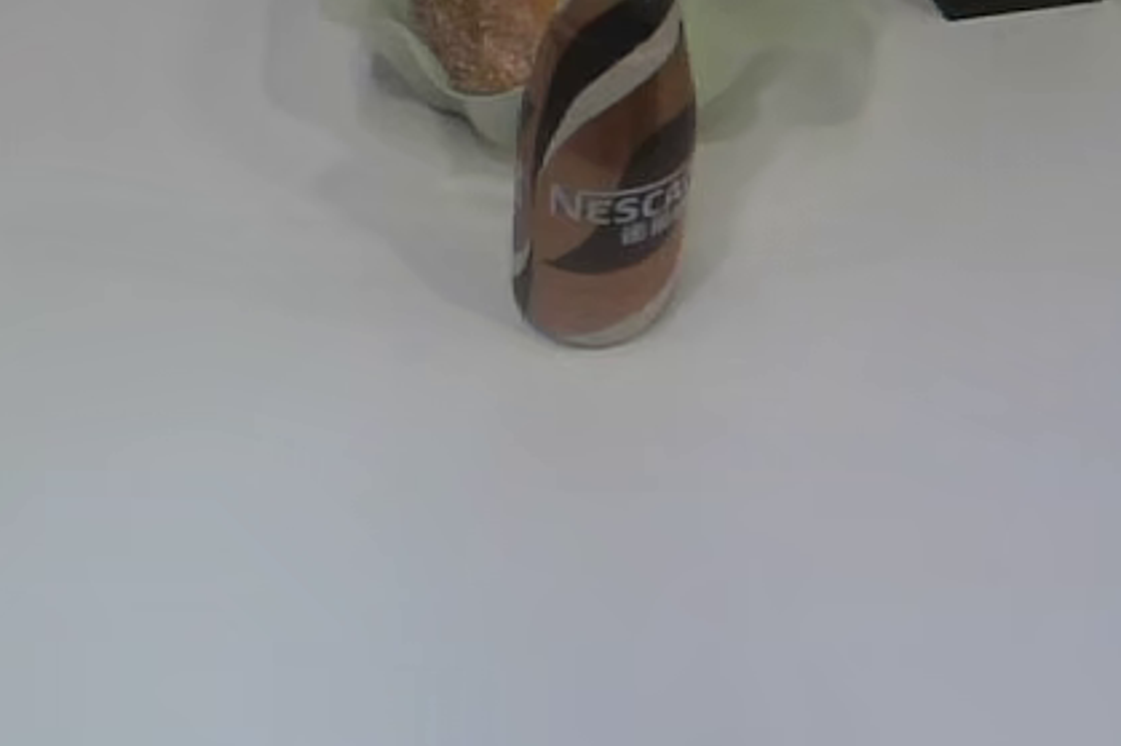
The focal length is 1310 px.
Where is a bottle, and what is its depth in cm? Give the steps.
Pixel: (611, 105)
Edges: (520, 148), (691, 154)
Size in pixels = √((691 - 520)² + (154 - 148)²) = 171 px
Real size ≈ 5.3 cm
Distance from the camera = focal length × real size / size in pixels = 1310 × 5.3 / 171 = 40.6 cm
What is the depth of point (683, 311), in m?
0.470
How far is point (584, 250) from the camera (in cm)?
42.4
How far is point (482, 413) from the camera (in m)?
0.444
